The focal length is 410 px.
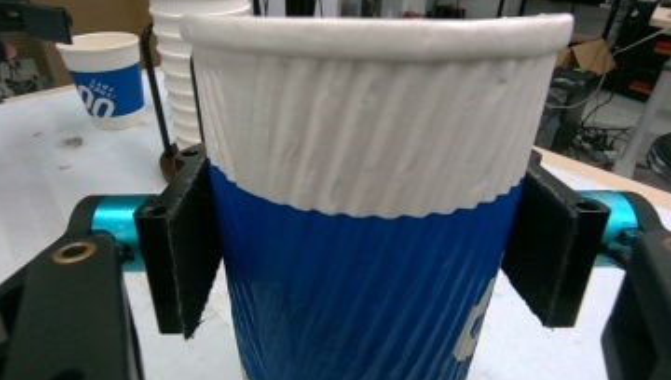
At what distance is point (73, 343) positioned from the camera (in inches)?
1.84

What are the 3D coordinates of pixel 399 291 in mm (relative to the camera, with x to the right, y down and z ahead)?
(11, 17, 68)

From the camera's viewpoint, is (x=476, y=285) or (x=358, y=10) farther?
(x=358, y=10)

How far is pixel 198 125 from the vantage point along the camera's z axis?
32.7 cm

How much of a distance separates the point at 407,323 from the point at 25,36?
8.800 feet

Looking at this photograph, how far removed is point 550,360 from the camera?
22.4 centimetres

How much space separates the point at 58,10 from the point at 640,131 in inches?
70.77

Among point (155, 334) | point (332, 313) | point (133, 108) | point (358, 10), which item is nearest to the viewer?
point (332, 313)

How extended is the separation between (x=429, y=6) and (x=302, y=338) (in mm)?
3699

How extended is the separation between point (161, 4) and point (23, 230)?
20.0 cm

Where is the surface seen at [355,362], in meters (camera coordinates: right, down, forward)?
(0.004, 0.032, 0.075)

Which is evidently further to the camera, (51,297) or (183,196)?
(183,196)

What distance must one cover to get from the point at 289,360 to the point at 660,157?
112.6 centimetres

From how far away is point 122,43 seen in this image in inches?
17.25

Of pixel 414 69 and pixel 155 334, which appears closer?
pixel 414 69

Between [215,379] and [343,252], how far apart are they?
0.590 ft

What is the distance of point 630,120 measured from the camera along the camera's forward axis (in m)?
2.044

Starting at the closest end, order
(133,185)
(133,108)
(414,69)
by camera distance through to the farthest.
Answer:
(414,69) < (133,185) < (133,108)

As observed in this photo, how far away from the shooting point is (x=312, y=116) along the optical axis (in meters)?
0.052

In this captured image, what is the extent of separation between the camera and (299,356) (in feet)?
0.255

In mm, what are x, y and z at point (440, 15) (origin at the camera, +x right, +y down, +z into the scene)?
(786, -1307, 3052)

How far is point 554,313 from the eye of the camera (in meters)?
0.082

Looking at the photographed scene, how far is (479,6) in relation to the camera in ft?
10.526
